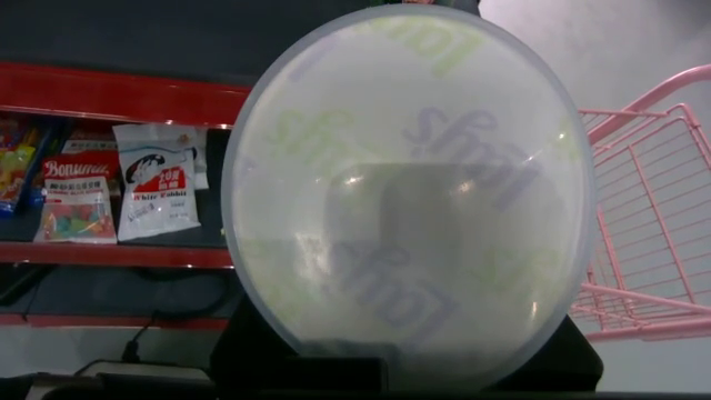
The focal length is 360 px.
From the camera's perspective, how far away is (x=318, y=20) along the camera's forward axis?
1.184 ft

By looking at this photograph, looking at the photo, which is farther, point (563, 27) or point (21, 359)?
point (563, 27)

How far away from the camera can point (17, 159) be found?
657 mm

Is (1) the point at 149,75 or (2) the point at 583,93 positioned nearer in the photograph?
(1) the point at 149,75

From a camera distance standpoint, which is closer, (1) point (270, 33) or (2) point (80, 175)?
(1) point (270, 33)

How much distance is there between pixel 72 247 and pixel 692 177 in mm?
2296

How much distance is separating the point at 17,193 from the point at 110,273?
43.4 cm

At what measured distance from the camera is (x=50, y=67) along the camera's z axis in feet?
0.95

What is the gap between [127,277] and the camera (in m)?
1.00

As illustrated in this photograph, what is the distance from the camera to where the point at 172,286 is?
101.6cm

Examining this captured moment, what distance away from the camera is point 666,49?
7.221ft

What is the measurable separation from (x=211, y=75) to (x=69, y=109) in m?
0.12

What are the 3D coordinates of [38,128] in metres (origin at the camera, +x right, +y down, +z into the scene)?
(-0.604, -0.143, 0.689)

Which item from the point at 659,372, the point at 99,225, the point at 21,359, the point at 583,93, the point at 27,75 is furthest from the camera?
the point at 583,93

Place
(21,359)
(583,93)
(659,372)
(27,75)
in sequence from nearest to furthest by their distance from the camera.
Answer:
(27,75), (21,359), (659,372), (583,93)

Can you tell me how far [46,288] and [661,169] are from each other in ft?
7.81

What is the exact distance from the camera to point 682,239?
153.5 centimetres

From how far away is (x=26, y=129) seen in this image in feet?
2.24

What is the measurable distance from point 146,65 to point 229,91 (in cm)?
7.1

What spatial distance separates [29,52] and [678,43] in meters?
3.13

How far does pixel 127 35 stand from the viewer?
31.4 cm

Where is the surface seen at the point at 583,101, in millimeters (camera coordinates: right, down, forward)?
(1192, -526, 1865)

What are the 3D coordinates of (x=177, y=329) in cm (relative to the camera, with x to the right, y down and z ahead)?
(-50.2, 36.0, 102.5)
